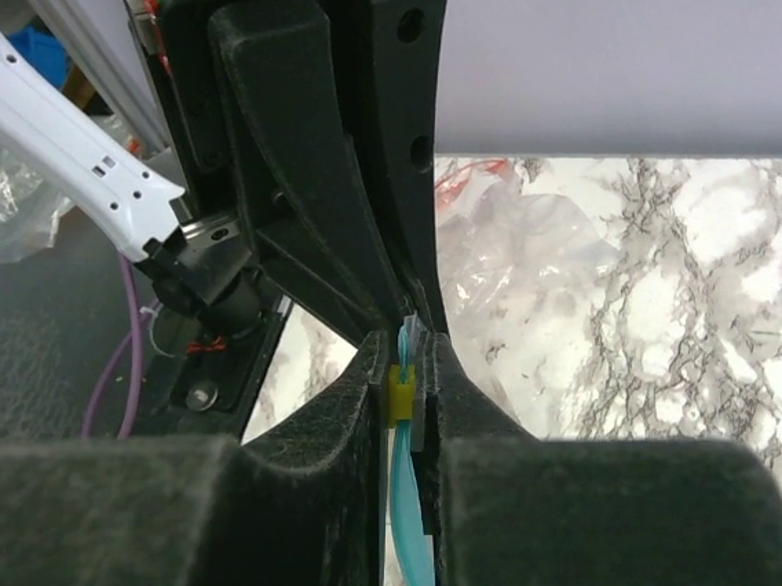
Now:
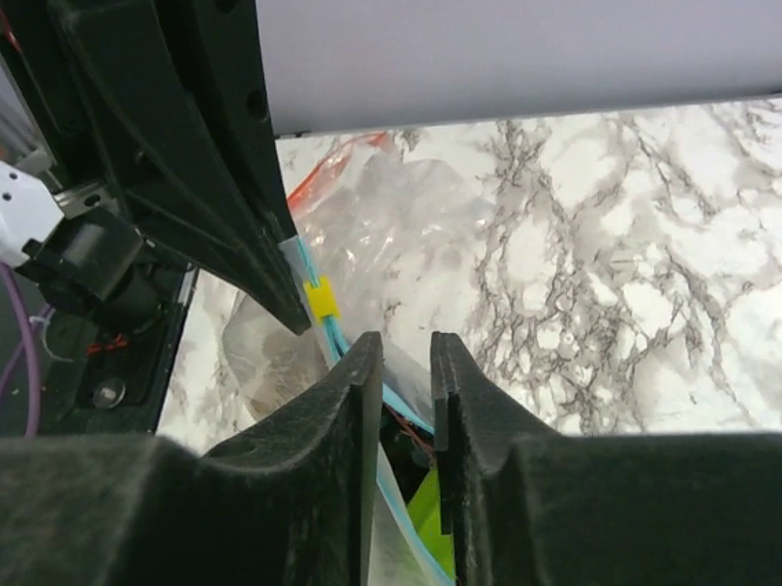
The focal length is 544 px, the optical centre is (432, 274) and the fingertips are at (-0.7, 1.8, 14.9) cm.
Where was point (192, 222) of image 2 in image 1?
[322, 276]
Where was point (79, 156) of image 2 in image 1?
[214, 187]
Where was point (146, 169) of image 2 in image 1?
[282, 210]
